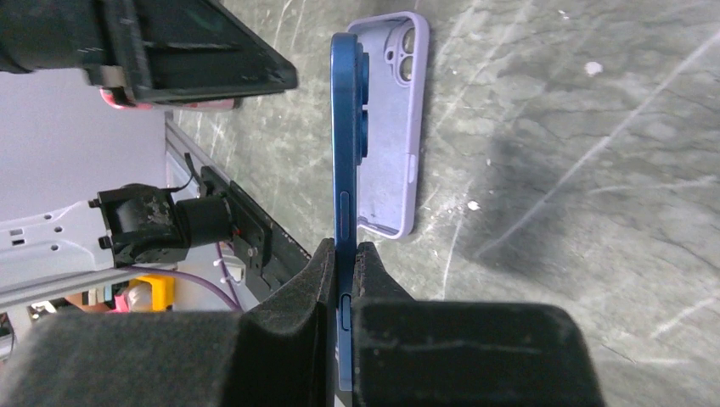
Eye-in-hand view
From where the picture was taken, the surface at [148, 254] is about 40.2 cm away.
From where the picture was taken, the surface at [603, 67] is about 16.6 cm away.
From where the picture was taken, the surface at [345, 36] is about 10.7 cm away.
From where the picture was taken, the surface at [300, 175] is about 36.8 cm away.
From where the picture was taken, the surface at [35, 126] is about 54.9 cm away.
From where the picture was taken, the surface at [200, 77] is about 18.7 cm away.
